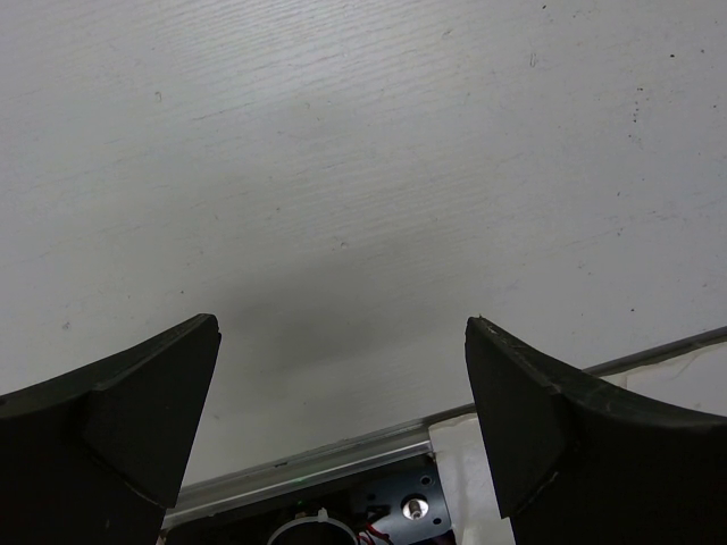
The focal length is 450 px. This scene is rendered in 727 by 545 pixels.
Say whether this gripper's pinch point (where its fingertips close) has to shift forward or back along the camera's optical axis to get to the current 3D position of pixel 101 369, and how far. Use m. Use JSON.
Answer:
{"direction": "back", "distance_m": 0.053}

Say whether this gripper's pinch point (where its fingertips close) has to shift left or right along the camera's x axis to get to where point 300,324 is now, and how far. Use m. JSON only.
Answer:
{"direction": "left", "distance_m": 0.028}

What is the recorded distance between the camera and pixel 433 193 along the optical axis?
10.04 inches

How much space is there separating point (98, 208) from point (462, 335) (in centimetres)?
22.6

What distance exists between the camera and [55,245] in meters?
0.243

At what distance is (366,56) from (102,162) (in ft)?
0.487

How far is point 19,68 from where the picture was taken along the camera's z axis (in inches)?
8.47

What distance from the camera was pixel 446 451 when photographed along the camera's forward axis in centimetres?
31.0

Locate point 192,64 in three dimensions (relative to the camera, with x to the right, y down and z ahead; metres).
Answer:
(-0.081, -0.107, 0.222)

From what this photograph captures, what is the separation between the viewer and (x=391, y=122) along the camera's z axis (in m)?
0.240

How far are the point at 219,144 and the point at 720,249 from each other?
31.7cm

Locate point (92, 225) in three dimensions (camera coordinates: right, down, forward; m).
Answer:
(-0.143, -0.028, 0.242)

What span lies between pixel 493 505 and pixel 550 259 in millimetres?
192

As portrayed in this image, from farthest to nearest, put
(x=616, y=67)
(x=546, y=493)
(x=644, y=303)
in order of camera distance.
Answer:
(x=644, y=303), (x=616, y=67), (x=546, y=493)

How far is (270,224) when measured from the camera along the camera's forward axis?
25.1 cm

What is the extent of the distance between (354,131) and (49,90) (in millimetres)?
154

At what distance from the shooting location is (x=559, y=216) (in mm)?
267

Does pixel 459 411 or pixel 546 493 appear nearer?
pixel 546 493

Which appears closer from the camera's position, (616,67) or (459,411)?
(616,67)

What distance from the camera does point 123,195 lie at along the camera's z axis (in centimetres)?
23.9

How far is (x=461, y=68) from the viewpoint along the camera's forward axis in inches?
9.25

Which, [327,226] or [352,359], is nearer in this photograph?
[327,226]

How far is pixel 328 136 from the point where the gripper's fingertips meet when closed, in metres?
0.129

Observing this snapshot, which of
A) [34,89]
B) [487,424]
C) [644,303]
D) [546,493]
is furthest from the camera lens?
[644,303]

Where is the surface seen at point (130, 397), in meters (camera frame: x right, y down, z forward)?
(-0.048, 0.026, 0.094)

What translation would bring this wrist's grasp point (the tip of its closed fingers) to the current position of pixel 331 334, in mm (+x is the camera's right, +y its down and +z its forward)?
(-9, 19, 128)

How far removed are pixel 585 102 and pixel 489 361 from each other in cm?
19.6
